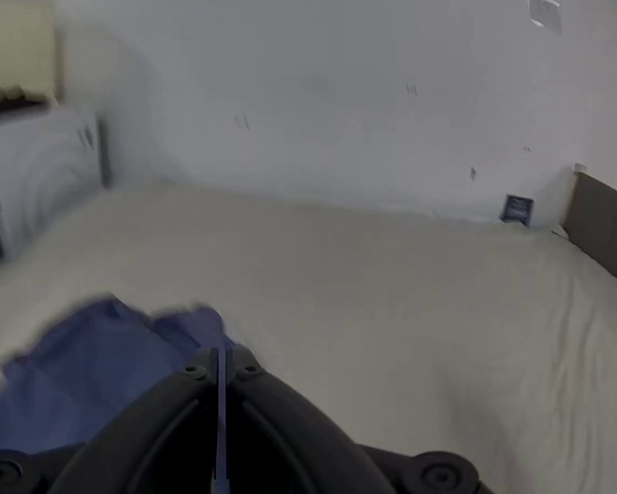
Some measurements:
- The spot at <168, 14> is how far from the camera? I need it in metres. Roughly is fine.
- 0.90 m
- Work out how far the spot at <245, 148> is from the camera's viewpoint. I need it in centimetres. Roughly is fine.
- 117 cm
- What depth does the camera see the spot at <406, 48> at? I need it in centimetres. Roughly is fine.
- 98 cm
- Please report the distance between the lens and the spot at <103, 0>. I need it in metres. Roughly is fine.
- 0.84 m
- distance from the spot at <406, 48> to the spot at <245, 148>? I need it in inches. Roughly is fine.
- 29 in
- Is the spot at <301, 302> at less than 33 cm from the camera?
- no
